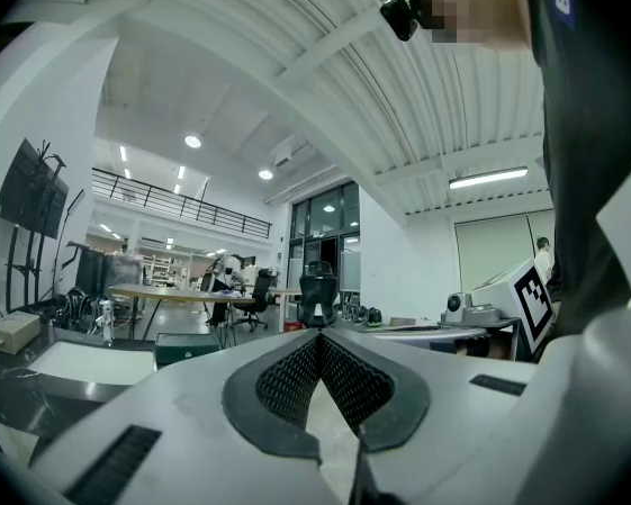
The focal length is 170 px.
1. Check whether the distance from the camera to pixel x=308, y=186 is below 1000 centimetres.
Yes
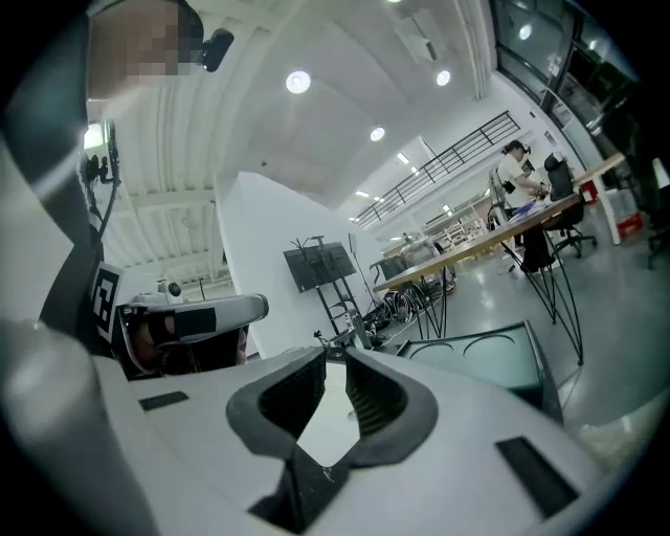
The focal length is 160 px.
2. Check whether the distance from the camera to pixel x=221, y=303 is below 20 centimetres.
Yes
